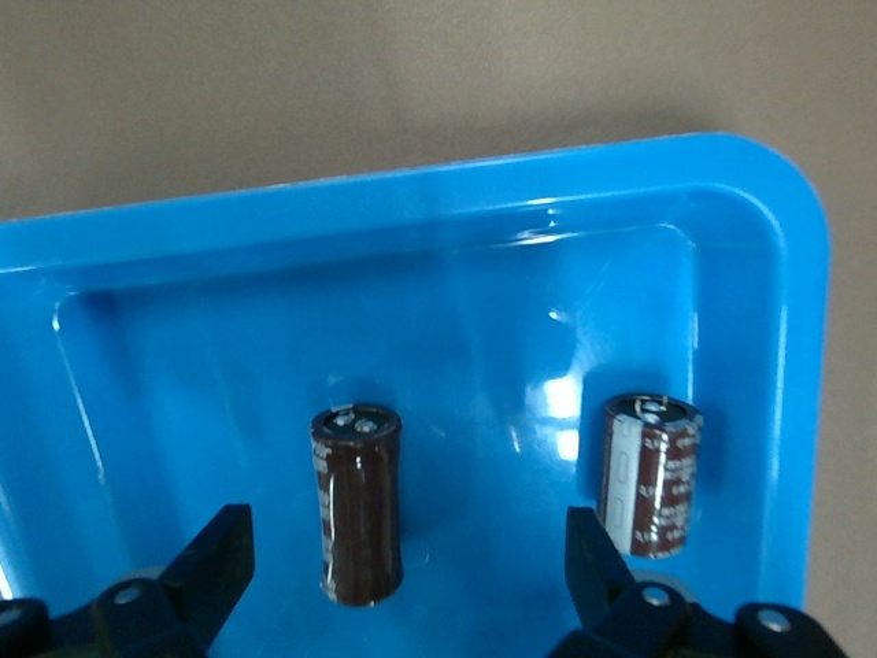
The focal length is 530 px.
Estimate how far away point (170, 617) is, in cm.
9.4
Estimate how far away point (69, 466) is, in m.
0.183
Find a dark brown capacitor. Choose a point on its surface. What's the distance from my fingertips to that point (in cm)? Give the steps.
Where the fingertips would meet: at (409, 535), depth ≈ 16.4 cm
Dark brown capacitor: at (356, 505), depth ≈ 15.9 cm
Ahead = object depth − fingertip depth = 15.9 − 16.4 = -0.5 cm
Right of the fingertips ≈ -1.5 cm
Down from the fingertips ≈ -1.1 cm
Total distance = √(ahead² + right² + down²) = √((-0.5)² + (-1.5)² + (-1.1)²) = 1.9 cm
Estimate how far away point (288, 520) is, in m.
0.197
